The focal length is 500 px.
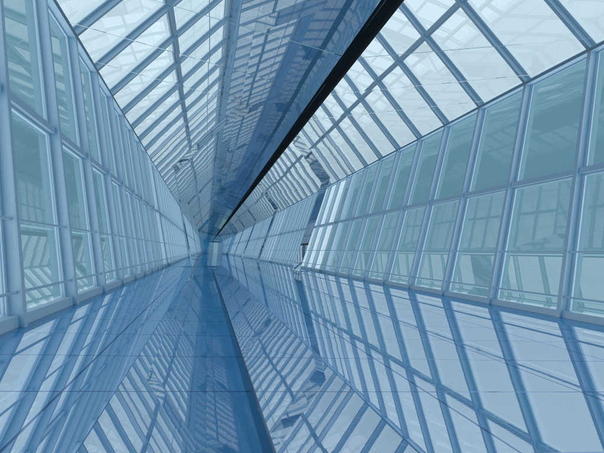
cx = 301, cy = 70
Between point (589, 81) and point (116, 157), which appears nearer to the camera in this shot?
point (589, 81)

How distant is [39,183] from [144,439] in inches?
911

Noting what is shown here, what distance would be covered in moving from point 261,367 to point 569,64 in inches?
344

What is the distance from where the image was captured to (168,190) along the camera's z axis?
22730 millimetres

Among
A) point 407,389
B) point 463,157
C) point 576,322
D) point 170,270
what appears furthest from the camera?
point 463,157

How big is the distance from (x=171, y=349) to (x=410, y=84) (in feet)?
22.3

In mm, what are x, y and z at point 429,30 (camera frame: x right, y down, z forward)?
(1758, -560, 6906)

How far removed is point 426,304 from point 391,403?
6.67m

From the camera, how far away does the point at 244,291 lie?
9797 mm

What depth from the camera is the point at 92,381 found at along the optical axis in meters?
2.82

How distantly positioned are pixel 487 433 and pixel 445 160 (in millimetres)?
36216

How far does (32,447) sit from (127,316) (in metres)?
3.98

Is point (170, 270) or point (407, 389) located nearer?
point (407, 389)

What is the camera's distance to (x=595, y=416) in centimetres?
259

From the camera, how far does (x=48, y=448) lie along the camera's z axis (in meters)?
1.88

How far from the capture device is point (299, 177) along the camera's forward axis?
22.3m

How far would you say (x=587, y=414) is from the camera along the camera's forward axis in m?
2.62

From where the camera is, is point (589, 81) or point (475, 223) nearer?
point (589, 81)

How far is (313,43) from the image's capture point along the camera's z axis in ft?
24.2

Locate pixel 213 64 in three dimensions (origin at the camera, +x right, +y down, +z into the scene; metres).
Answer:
(-1.64, -0.12, 9.23)

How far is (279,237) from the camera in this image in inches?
1636

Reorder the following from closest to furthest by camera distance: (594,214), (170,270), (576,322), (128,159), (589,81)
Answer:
(576,322) → (589,81) → (128,159) → (170,270) → (594,214)

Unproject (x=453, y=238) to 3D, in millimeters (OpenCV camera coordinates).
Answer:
(3527, 3881, 11596)
